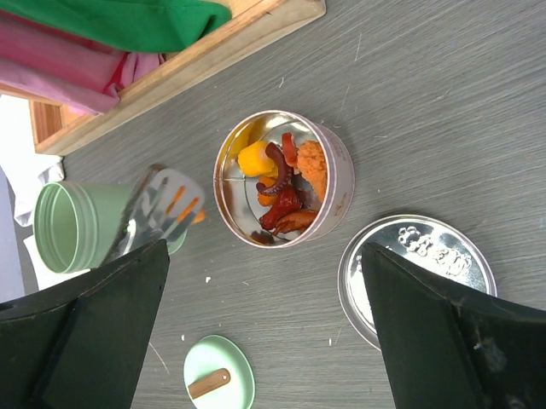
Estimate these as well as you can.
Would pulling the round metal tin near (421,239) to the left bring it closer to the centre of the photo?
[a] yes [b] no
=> a
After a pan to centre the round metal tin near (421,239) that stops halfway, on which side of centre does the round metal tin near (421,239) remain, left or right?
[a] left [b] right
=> b
